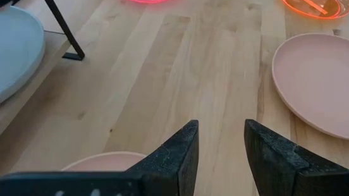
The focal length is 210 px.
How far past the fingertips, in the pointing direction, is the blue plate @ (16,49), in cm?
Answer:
16
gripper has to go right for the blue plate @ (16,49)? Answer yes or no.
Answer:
No.
